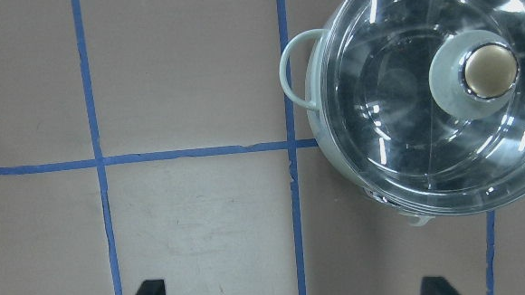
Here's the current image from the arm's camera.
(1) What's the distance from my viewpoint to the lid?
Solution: approx. 33.9 centimeters
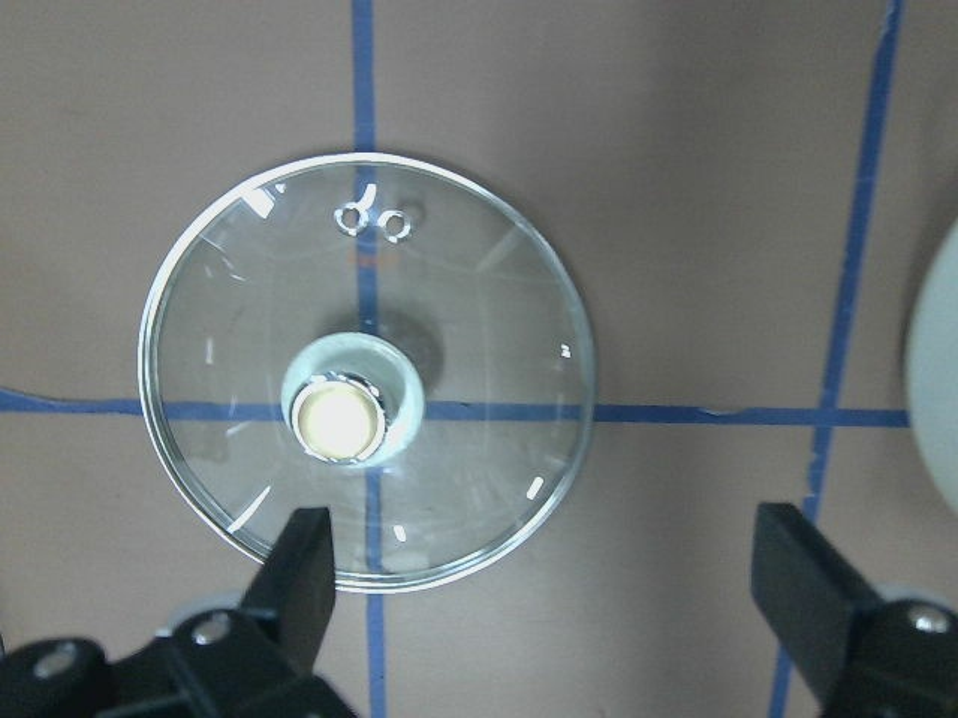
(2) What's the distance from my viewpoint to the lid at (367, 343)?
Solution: approx. 33.3 centimeters
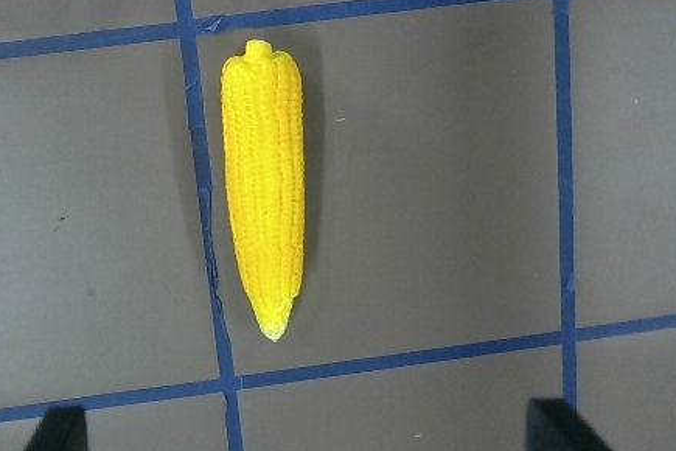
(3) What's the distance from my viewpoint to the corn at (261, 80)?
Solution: approx. 41.0 centimeters
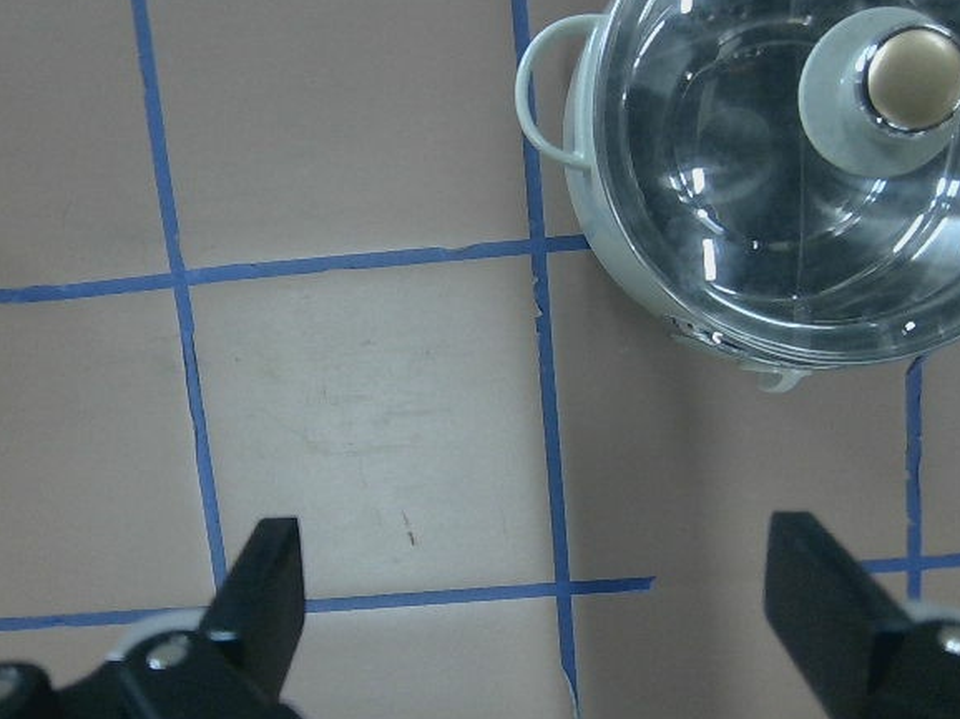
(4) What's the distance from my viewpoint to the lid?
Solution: approx. 45.5 centimeters
